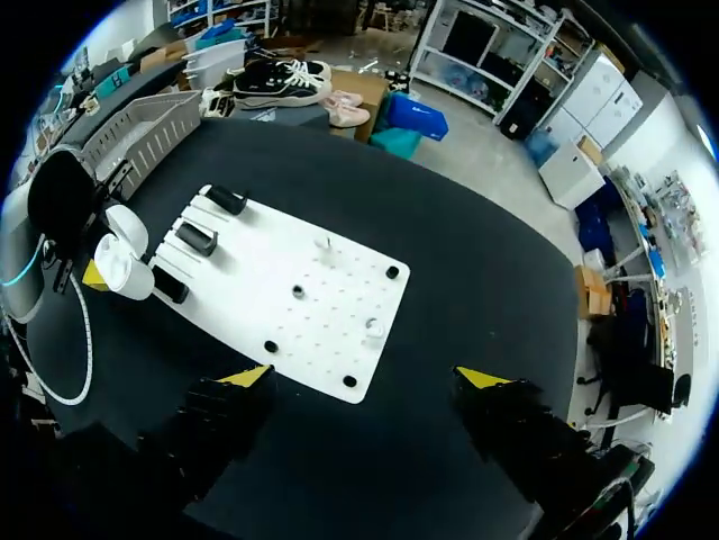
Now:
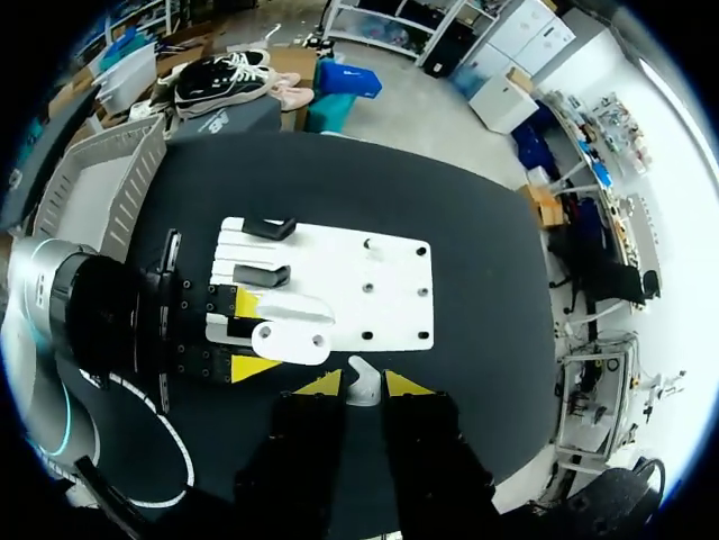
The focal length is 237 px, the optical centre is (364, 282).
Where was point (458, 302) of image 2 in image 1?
[428, 356]
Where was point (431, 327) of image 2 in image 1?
[368, 377]
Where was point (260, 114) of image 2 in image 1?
[304, 119]
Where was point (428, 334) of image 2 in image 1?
[357, 383]
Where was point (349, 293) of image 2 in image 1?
[275, 289]
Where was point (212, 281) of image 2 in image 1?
[166, 234]
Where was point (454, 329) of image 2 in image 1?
[402, 390]
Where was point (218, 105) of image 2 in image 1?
[270, 103]
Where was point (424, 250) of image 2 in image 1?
[396, 272]
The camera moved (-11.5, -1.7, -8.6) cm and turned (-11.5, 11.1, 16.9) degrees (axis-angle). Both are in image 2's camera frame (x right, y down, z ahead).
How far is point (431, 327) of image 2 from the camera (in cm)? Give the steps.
In image 1: (368, 377)
Lens distortion: small
With the camera's turn undone = (368, 377) rotated by (11.5, -11.1, -16.9) degrees = (343, 328)
Shift in x = 343 - 431 = -88 px
Pixels from centre = 343 - 364 = -21 px
Depth = (focal length · move right - pixels from centre · move ahead) / shift = (237 · (-11.5) - (-21) · (-8.6)) / (-88) = (-2725.5 - 180.6) / (-88) = -2906.1 / (-88) = 33.0 cm
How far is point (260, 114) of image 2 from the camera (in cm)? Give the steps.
In image 1: (304, 119)
Lens distortion: too large to triangulate
Depth ≈ 46.8 cm
